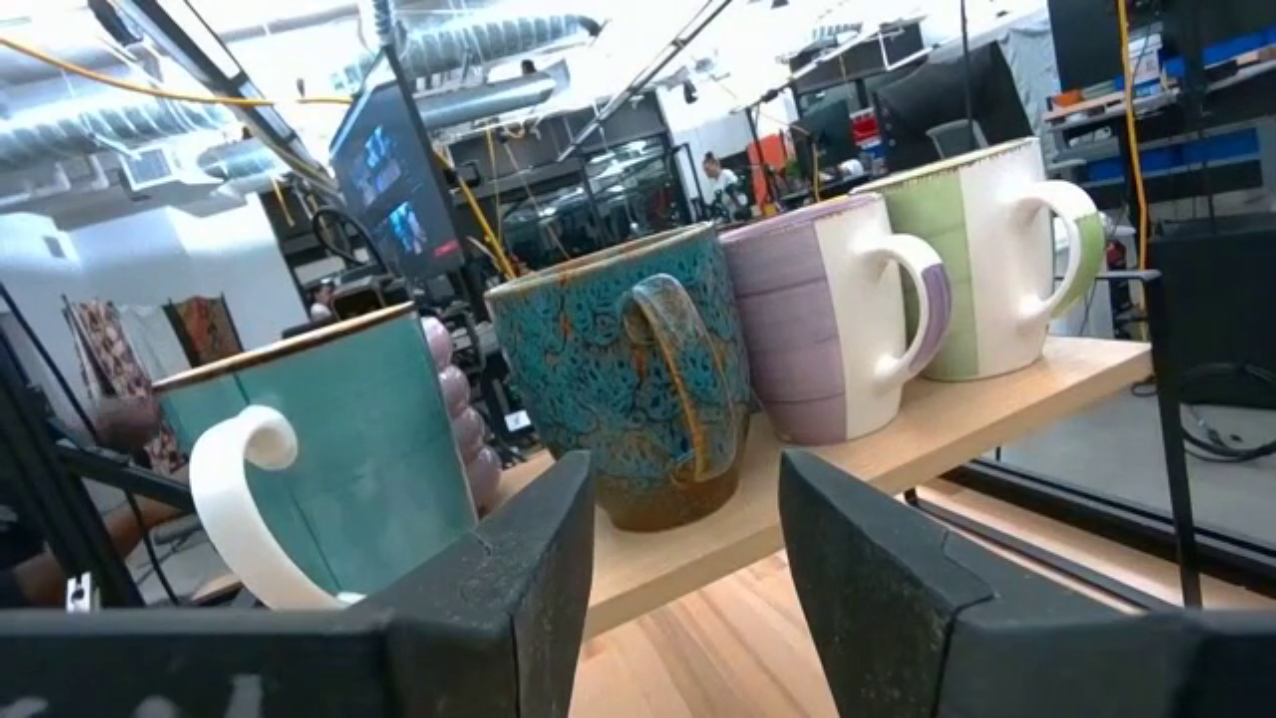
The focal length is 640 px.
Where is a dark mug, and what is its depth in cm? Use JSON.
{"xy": [619, 322], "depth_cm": 22.5}
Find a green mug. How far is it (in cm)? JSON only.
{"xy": [329, 487], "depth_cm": 21.9}
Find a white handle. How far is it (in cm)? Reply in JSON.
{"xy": [254, 437], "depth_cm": 19.8}
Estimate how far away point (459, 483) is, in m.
0.267
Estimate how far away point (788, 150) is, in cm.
420.9
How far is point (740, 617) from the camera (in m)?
0.405
